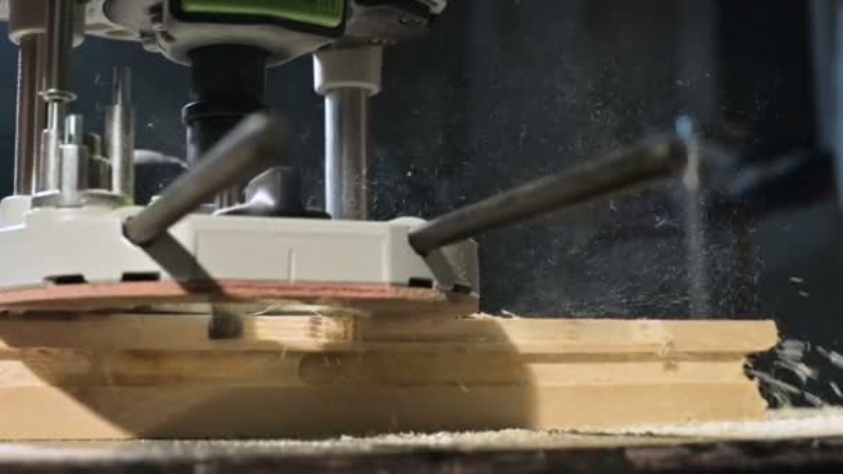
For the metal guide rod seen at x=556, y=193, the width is one centimetre.
